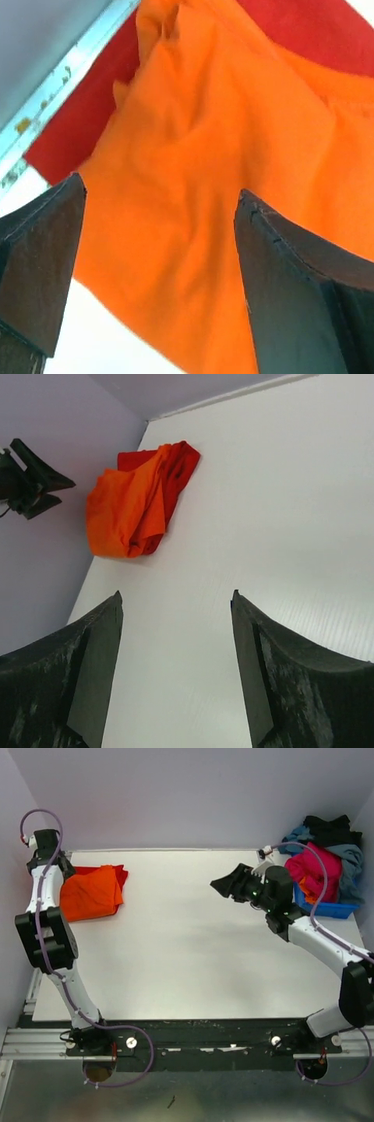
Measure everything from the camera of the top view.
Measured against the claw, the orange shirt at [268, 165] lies right.
